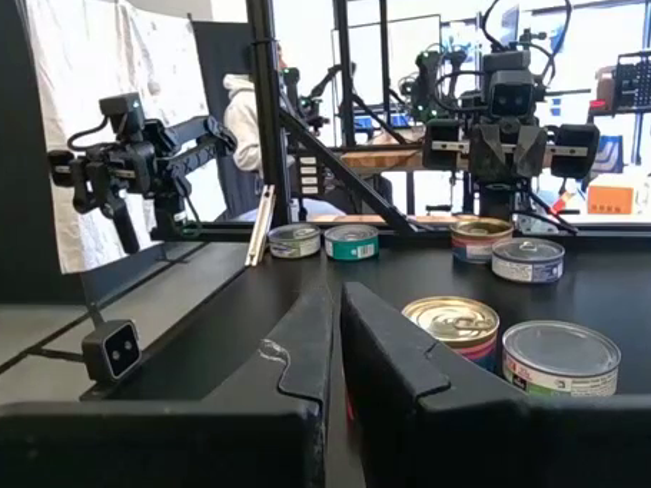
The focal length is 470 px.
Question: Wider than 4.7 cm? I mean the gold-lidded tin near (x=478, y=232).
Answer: yep

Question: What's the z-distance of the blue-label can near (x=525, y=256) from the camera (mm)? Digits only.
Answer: 596

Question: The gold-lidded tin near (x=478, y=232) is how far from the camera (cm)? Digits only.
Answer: 67.7

